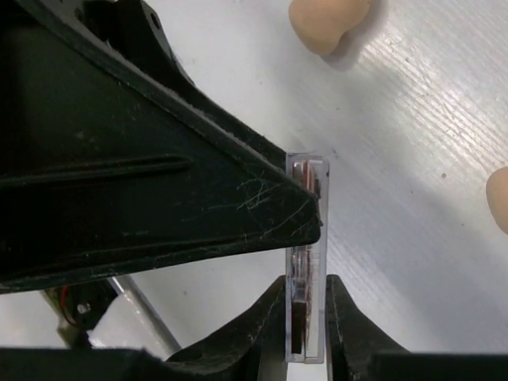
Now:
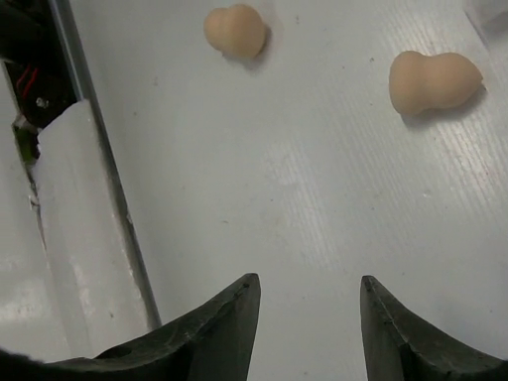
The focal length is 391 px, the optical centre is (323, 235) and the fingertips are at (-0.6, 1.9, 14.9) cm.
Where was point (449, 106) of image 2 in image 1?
out of view
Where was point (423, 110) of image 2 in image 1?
out of view
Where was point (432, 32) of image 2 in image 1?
[507, 128]
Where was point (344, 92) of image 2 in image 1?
[424, 218]
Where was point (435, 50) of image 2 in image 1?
out of view
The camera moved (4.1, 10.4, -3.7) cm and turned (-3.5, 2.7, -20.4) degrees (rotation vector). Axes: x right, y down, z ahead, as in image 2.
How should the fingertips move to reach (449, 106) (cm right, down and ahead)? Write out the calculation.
Same point in image 1: out of view, so can't triangulate
Depth: about 24.8 cm
Right of the camera = (x - centre x) * depth / focal length = (449 - 323) * 24.8 / 391 = 8.0 cm
Down from the camera = (y - centre y) * depth / focal length = (106 - 235) * 24.8 / 391 = -8.2 cm
From the fingertips = (right, down, depth) - fingertips = (8.0, -8.2, 24.8) - (-0.6, 1.9, 14.9) = (8.6, -10.1, 9.9) cm
Is that point where the fingertips would close? no
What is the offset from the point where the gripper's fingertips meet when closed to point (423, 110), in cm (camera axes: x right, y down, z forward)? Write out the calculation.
Same point in image 1: out of view, so can't triangulate
Depth: about 25.2 cm
Right of the camera = (x - centre x) * depth / focal length = (423 - 323) * 25.2 / 391 = 6.4 cm
Down from the camera = (y - centre y) * depth / focal length = (110 - 235) * 25.2 / 391 = -8.1 cm
From the fingertips = (right, down, depth) - fingertips = (6.4, -8.1, 25.2) - (-0.6, 1.9, 14.9) = (7.0, -10.0, 10.3) cm
Is that point where the fingertips would close? no
